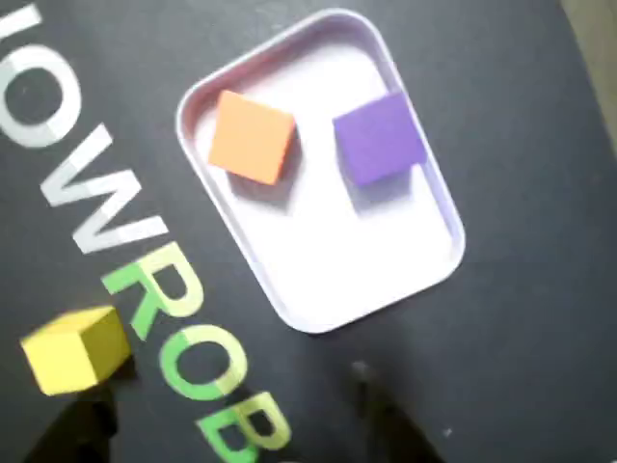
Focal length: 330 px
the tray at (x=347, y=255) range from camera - 14.0 centimetres.
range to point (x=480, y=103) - 12.6 centimetres.
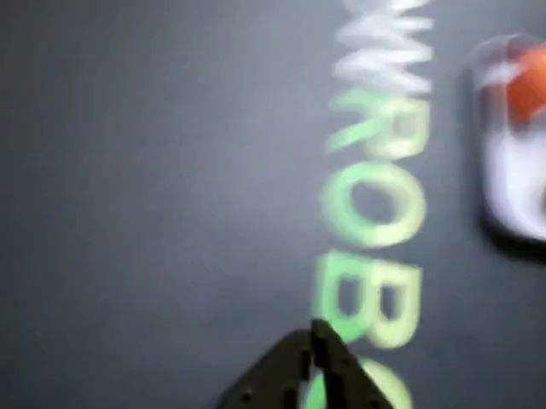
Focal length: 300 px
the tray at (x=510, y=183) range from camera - 13.5 centimetres.
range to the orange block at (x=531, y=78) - 13.2 centimetres.
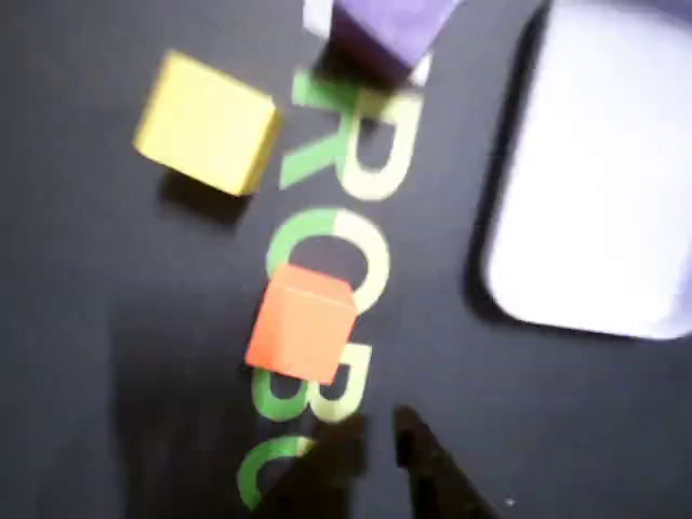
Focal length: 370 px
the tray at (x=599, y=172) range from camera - 11.3 centimetres.
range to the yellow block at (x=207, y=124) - 8.5 centimetres.
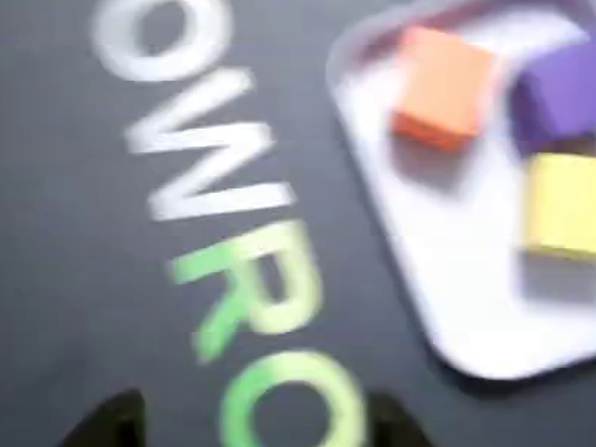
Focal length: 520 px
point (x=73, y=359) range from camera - 15.7 centimetres.
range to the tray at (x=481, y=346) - 15.0 centimetres.
